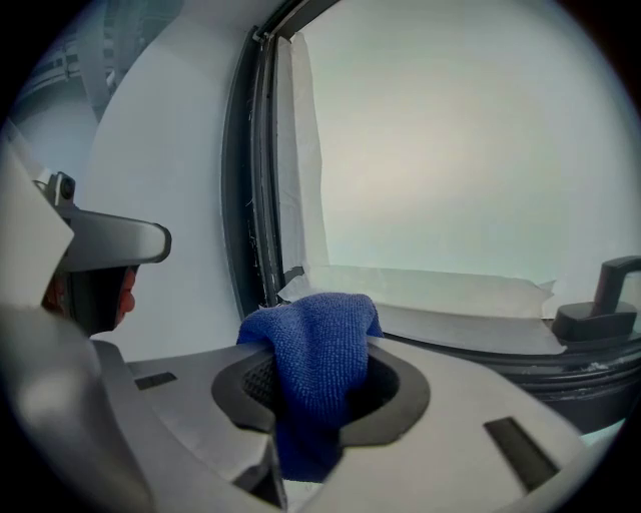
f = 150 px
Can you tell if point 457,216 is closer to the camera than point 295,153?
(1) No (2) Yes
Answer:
(2)
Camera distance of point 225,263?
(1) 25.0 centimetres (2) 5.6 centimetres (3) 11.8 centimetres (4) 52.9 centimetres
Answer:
(1)
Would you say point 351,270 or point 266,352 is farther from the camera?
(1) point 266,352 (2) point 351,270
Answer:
(2)
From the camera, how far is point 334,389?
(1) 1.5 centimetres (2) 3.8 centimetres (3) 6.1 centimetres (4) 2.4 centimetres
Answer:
(3)
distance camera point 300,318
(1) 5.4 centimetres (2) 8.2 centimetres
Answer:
(2)
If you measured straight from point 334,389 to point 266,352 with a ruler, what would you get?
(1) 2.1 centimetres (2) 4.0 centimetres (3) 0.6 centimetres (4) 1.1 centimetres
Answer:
(2)
